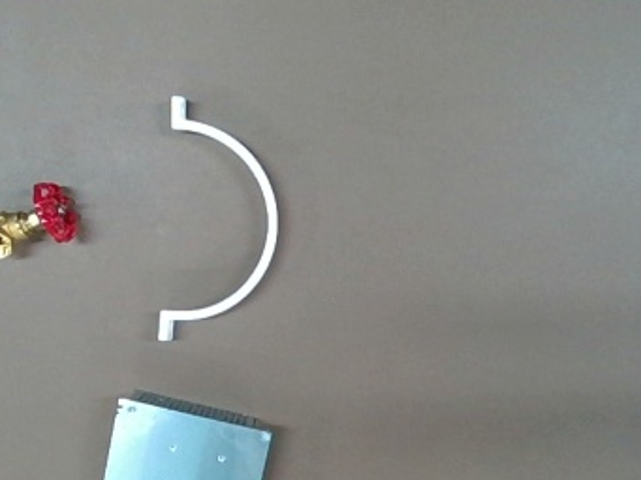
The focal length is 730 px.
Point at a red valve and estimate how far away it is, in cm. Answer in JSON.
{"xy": [51, 202], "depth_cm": 58.2}
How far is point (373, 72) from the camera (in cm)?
58.7
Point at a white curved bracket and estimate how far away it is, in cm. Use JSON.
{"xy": [168, 317], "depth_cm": 60.7}
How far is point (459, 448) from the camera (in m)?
0.634
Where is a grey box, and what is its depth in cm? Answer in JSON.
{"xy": [185, 462], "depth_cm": 61.1}
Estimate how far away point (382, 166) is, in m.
0.599
